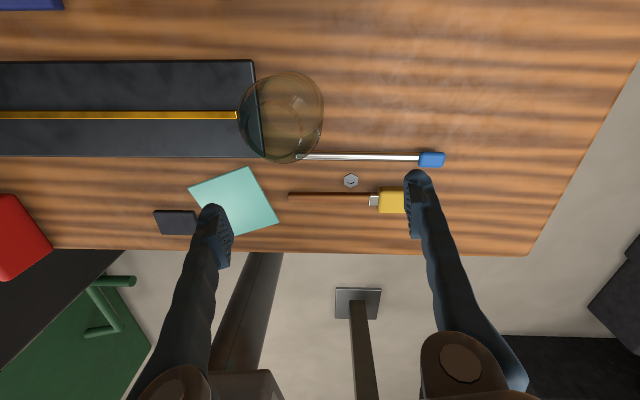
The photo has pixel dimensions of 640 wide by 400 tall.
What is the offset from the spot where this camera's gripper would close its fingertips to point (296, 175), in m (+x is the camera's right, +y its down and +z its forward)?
(-0.048, -0.058, 0.361)

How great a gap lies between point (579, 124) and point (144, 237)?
999 mm

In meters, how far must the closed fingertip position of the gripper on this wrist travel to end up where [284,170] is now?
0.370

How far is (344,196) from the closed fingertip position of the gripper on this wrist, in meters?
0.365

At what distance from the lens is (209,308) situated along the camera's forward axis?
0.365 ft

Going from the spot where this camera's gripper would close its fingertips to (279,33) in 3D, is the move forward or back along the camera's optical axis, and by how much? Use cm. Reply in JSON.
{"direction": "forward", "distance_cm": 23.1}

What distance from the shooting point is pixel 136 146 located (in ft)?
1.652

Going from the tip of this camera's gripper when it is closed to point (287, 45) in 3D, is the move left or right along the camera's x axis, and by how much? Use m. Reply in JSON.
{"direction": "left", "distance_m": 0.051}

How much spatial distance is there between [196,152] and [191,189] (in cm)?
9.7

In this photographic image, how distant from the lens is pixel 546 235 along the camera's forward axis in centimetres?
162.4

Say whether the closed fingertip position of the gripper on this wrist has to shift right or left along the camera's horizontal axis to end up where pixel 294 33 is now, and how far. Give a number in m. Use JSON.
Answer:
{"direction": "left", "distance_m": 0.039}

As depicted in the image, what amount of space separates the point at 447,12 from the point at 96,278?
203.4 centimetres

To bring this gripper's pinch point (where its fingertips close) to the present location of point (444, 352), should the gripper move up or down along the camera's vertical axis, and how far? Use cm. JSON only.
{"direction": "down", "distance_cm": 3.5}

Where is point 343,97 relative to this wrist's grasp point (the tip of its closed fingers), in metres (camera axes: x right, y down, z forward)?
(0.047, -0.194, 0.277)

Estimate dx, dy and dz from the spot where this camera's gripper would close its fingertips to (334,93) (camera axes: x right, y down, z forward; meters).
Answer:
(0.030, -0.200, 0.274)

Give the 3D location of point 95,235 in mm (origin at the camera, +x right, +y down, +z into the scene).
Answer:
(-591, 94, 646)

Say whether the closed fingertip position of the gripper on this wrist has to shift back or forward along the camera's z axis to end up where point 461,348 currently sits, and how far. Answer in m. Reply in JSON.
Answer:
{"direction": "back", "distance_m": 0.114}

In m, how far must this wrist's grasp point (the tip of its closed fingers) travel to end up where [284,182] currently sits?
0.381

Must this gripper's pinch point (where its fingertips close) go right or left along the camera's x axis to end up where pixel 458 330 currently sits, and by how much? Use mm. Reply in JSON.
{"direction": "right", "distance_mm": 44}

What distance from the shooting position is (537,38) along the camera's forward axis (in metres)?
0.399
